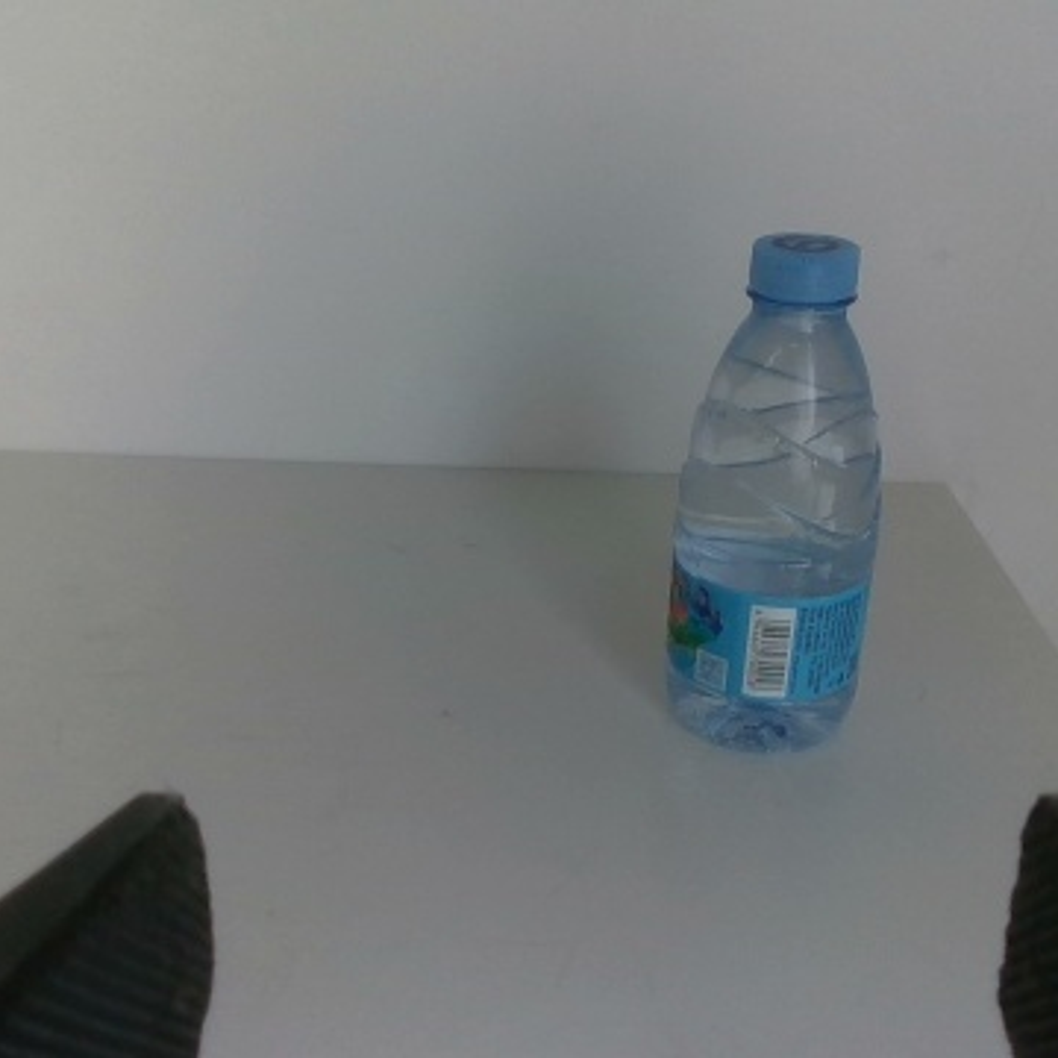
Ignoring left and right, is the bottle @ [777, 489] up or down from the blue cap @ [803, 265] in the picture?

down

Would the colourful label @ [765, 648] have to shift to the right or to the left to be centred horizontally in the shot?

left

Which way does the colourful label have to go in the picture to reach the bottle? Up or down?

up

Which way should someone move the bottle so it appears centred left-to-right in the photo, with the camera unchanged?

left

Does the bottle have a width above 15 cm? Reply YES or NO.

NO

